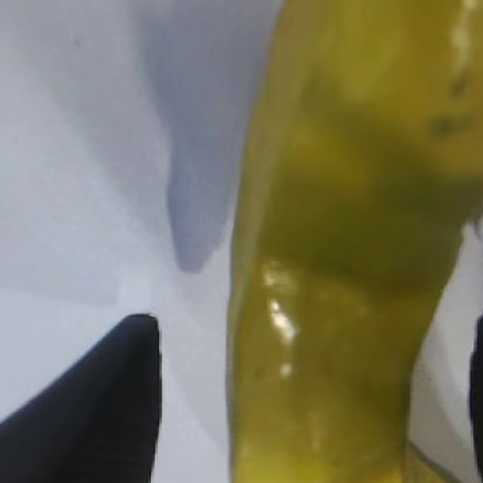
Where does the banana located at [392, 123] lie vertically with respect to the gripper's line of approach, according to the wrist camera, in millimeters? 53 up
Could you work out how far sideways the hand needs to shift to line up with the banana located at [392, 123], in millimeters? 8 right
